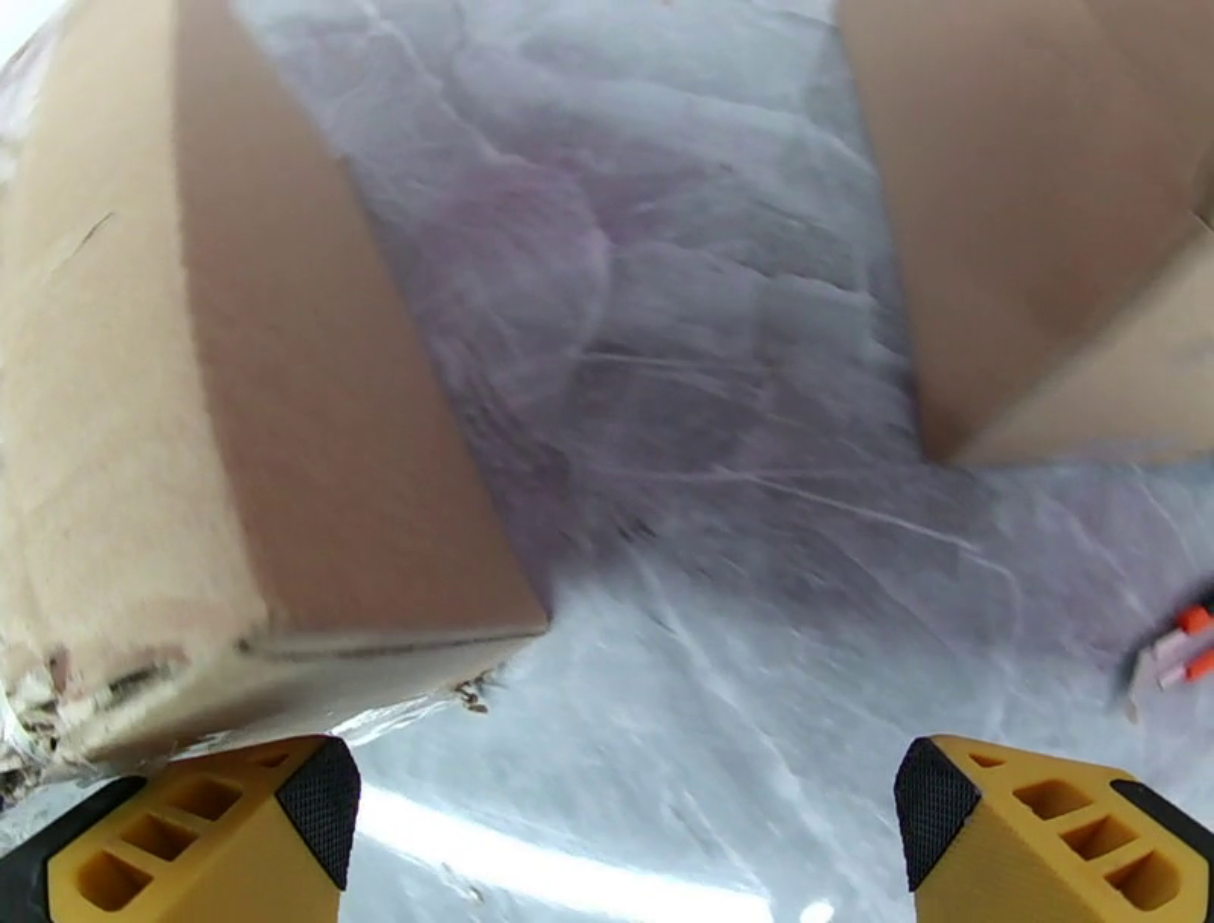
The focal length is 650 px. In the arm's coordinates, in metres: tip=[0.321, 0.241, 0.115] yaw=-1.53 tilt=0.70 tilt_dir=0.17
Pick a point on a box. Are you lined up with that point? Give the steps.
Box: at (1043, 129)
Spot straight below the gripper: (670, 689)
Error right in the image ≈ 0.077 m
Error up in the image ≈ 0.103 m
Image right, in the arm's axes = (cos(yaw), sin(yaw)) = (cos(-1.53), sin(-1.53)) = (0.041, -0.999)
Image up, in the arm's axes = (-sin(yaw), cos(yaw)) = (0.999, 0.041)
Move = error right × image right + error up × image up = 0.077 × (0.041, -0.999) + 0.103 × (0.999, 0.041) = (0.106, -0.073) m
New position = tip + move = (0.321, 0.241) + (0.106, -0.073) = (0.427, 0.168) m
Distance to move = √(0.106² + (-0.073)²) = 0.129 m
Lined up (within 0.02 m)? 0.129 ≥ 0.02, so no
